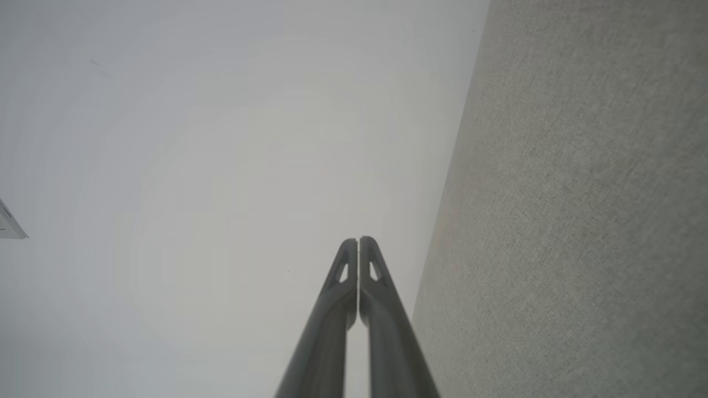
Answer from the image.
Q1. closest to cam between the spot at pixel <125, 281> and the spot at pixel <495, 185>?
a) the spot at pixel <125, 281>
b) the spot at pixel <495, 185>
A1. b

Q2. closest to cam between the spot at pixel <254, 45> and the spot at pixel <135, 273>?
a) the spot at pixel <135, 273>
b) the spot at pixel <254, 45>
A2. b

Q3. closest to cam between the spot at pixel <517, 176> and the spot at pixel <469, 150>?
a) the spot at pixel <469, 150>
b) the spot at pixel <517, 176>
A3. b

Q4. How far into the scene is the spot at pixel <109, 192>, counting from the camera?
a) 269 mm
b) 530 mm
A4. b

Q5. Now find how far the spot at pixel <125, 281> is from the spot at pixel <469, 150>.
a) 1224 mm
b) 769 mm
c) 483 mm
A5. b

